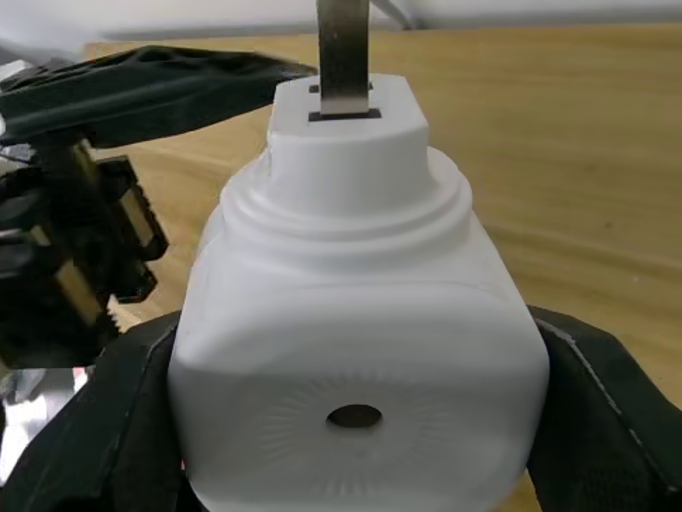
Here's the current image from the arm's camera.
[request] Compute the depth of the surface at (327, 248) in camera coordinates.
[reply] 7.4 cm
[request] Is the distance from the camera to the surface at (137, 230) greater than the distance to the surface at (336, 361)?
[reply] Yep
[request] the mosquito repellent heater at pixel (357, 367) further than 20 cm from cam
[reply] Nope
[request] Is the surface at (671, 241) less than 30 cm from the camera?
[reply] Yep
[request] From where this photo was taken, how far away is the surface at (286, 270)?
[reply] 7.4 cm
